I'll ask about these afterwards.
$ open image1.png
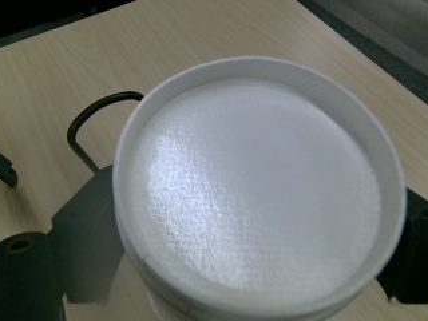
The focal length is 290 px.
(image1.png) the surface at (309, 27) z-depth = 473mm
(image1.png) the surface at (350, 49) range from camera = 455mm
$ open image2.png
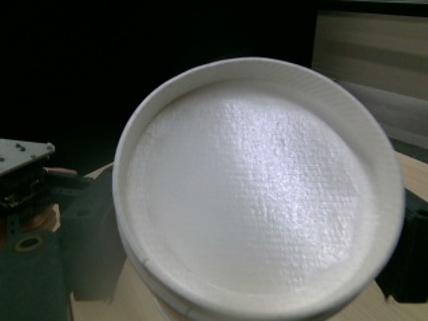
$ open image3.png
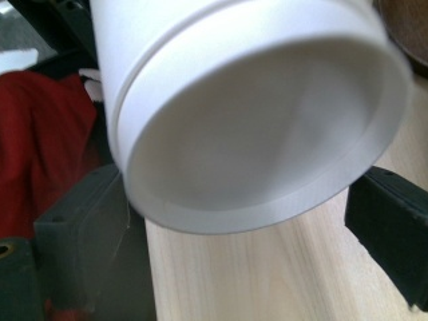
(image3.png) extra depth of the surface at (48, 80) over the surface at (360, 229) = 211mm
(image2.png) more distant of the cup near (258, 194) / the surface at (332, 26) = the surface at (332, 26)
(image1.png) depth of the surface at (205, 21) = 470mm
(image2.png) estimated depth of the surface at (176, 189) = 80mm
